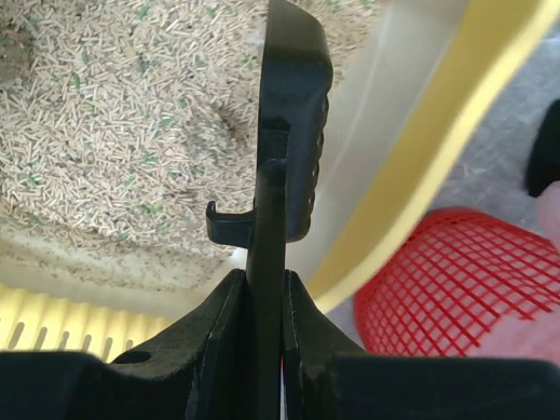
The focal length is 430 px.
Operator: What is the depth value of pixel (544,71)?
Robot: Pixel (544,71) appears at a camera distance of 0.357 meters.
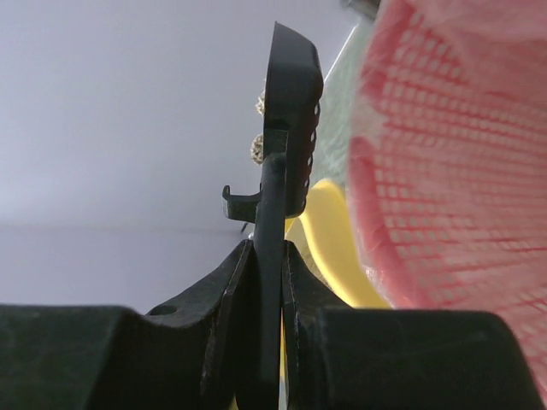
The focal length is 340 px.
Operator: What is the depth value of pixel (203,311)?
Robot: Pixel (203,311) appears at a camera distance of 0.070 meters.
